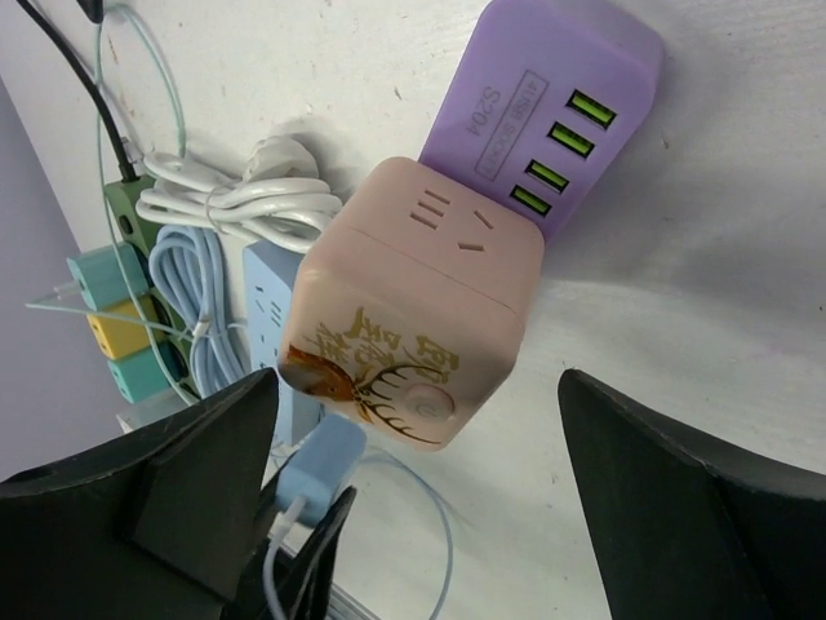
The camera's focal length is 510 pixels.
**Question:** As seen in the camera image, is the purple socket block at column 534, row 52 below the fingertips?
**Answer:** nope

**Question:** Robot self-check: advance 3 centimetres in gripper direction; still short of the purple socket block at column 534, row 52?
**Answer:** yep

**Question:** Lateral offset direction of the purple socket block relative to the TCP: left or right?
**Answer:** right

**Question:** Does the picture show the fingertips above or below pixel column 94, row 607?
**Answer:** above

